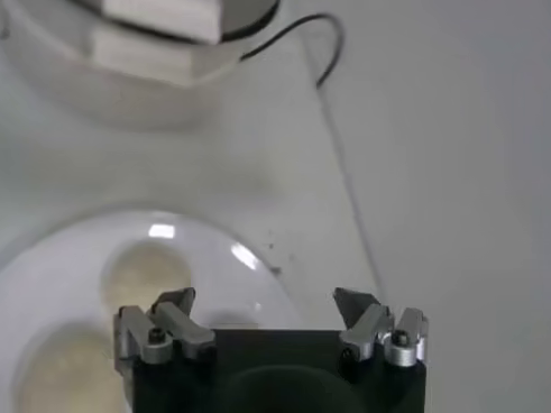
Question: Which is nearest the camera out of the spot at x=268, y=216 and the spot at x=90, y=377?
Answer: the spot at x=90, y=377

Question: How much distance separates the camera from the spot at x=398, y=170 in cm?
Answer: approximately 51.3 cm

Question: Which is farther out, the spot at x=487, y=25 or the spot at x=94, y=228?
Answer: the spot at x=487, y=25

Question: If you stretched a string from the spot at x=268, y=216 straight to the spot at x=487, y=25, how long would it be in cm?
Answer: approximately 38.9 cm

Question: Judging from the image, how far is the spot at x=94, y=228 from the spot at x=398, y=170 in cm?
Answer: approximately 38.8 cm

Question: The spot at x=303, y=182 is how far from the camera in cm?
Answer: approximately 45.4 cm

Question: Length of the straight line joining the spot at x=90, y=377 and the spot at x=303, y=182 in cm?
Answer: approximately 30.2 cm

